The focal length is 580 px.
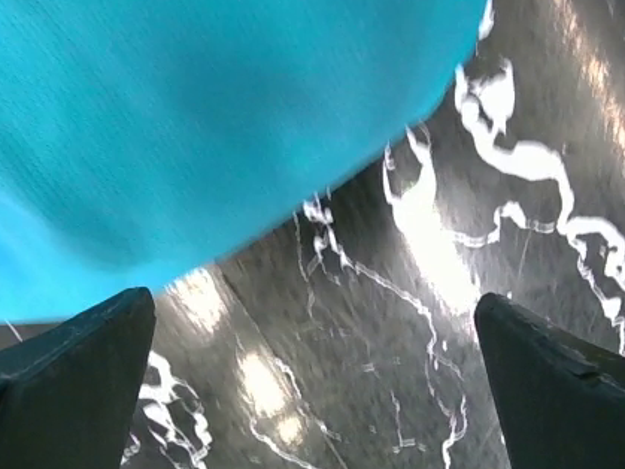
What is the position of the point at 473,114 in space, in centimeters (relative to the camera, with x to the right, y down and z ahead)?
(5.8, -4.4, 21.0)

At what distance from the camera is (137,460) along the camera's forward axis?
0.241m

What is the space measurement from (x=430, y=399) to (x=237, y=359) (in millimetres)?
81

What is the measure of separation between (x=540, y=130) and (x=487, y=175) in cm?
2.5

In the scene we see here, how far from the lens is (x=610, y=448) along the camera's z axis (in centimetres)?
8.2

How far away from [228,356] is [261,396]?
22 mm

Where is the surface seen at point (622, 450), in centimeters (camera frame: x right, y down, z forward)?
(4.3, 3.0, 7.9)

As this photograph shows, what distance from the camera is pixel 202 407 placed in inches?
9.28

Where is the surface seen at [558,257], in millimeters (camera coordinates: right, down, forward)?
(96, 9, 225)

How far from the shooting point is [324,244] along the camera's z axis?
8.66 inches

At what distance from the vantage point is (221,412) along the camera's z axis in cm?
23.7

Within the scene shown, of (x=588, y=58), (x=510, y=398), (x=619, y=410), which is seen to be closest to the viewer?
(x=619, y=410)

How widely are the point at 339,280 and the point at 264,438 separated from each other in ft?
0.246

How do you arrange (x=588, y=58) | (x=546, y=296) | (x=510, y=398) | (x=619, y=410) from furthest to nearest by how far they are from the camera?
1. (x=546, y=296)
2. (x=588, y=58)
3. (x=510, y=398)
4. (x=619, y=410)

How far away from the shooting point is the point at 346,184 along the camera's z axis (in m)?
0.215

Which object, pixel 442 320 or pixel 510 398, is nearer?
pixel 510 398

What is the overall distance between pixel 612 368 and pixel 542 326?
0.023 meters

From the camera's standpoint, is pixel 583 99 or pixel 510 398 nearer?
pixel 510 398

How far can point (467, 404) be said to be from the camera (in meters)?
0.239

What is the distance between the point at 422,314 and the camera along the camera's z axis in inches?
9.00

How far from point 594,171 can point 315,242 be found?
109mm

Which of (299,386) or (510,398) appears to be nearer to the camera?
(510,398)

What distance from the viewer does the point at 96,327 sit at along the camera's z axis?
0.372 feet
